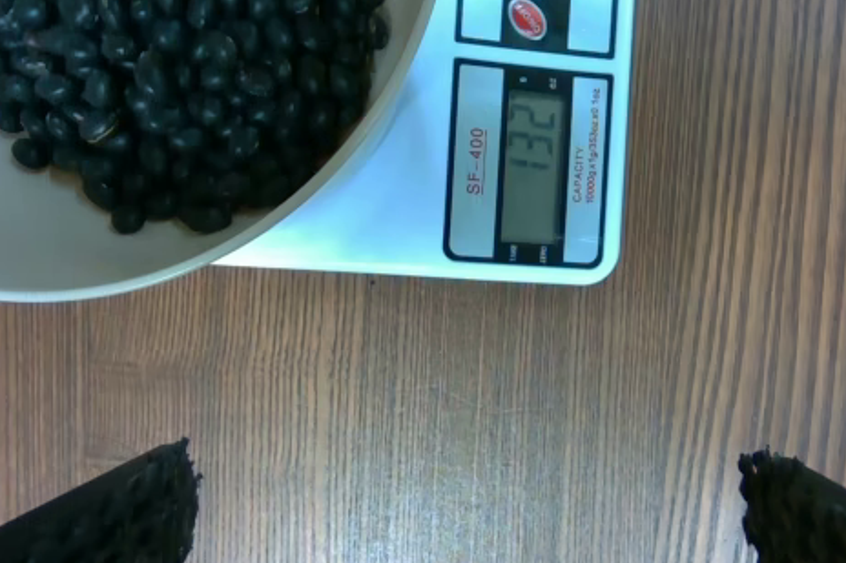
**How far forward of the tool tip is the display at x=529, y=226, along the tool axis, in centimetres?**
Approx. 11.8 cm.

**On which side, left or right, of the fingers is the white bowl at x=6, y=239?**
Left.

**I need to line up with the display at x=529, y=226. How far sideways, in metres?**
0.016 m right.

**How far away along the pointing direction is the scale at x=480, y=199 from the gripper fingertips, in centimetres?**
Approx. 12.0 cm.

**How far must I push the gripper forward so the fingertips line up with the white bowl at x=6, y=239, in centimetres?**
Approx. 6.2 cm.

